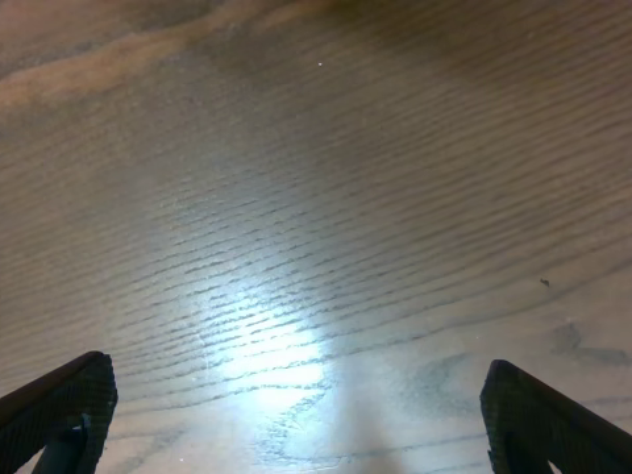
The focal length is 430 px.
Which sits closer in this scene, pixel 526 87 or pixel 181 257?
pixel 526 87

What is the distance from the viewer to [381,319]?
0.721ft

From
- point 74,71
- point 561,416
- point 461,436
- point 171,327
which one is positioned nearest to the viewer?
point 561,416

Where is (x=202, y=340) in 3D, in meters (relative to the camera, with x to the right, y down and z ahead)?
(-0.060, 0.054, 0.221)

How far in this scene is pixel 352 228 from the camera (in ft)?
0.670

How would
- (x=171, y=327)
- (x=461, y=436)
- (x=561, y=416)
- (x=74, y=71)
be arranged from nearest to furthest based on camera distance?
(x=561, y=416), (x=74, y=71), (x=171, y=327), (x=461, y=436)

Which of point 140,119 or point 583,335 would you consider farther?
point 583,335

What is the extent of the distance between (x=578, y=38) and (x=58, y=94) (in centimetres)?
22.3

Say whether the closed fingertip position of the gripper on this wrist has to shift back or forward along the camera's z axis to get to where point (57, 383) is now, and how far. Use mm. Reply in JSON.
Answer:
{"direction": "back", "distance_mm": 20}

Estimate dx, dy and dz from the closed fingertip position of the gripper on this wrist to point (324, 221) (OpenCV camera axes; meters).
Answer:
(0.009, -0.042, 0.108)

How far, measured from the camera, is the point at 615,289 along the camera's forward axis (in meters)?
0.217

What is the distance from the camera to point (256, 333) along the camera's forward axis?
0.725ft

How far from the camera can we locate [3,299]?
21.2 centimetres

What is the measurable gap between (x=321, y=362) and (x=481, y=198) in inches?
4.51

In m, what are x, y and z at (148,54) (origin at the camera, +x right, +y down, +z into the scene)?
(-0.072, -0.078, 0.178)

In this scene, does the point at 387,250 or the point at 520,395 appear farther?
the point at 387,250

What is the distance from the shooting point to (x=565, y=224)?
20.6cm

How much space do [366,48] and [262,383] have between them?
17.4cm

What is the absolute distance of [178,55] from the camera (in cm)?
17.8

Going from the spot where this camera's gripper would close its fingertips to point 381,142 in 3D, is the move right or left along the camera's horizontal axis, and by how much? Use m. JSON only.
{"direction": "right", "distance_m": 0.034}

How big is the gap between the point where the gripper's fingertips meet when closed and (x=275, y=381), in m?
0.143

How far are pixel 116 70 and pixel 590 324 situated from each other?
0.844 feet

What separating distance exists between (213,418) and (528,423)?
198 millimetres

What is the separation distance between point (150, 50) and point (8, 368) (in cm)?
18.8

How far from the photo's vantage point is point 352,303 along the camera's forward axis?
216 mm

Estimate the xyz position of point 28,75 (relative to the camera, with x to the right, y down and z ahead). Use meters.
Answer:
(-0.127, -0.071, 0.179)

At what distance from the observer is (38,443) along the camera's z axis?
0.220 ft
